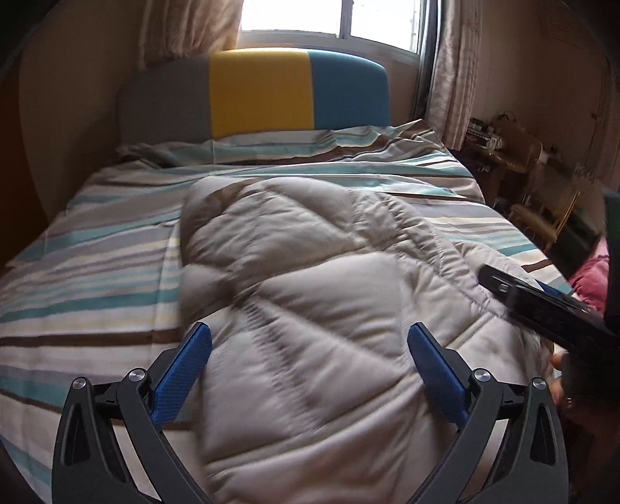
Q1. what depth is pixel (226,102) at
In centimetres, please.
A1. Around 66.0 centimetres.

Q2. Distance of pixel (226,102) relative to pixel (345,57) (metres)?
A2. Around 0.514 metres.

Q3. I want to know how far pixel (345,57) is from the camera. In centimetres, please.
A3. Around 70.7 centimetres.

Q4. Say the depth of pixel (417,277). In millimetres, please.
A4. Around 140 millimetres.

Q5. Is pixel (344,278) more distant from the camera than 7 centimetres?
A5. Yes.

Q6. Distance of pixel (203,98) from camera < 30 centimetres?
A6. No.

